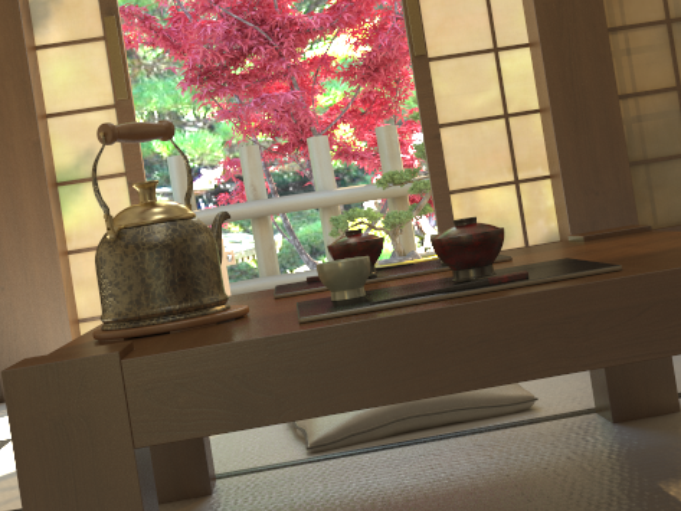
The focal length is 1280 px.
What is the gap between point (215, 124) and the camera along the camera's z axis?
10.8 metres

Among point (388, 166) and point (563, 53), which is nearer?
point (563, 53)

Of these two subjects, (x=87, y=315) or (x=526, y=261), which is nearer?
(x=526, y=261)

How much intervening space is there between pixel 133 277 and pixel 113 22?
9.97ft

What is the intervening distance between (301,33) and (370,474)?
18.4ft

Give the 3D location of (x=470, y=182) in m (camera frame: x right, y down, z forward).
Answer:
(0.48, -0.27, 4.73)

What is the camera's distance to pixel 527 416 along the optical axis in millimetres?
2562

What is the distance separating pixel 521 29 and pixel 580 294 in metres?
3.40

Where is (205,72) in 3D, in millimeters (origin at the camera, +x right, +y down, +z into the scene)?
(-822, -1115, 7780)

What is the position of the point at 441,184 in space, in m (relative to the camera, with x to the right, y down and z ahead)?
(0.37, -0.26, 4.71)

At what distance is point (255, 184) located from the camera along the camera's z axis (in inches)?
286

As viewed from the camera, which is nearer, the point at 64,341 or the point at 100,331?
the point at 100,331

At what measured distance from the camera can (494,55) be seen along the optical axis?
4719 mm

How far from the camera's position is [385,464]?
233cm

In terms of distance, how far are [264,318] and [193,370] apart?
0.28m

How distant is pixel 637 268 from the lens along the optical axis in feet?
5.07

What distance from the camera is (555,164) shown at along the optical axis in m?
4.61

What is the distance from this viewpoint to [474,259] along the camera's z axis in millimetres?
1667

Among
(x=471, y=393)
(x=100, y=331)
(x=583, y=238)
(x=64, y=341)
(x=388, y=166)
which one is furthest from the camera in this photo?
(x=388, y=166)

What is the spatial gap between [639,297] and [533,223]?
10.8ft

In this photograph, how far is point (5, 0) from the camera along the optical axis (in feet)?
14.6

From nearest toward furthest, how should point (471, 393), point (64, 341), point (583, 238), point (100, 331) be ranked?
point (100, 331) → point (583, 238) → point (471, 393) → point (64, 341)

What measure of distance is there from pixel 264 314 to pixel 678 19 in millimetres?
3284
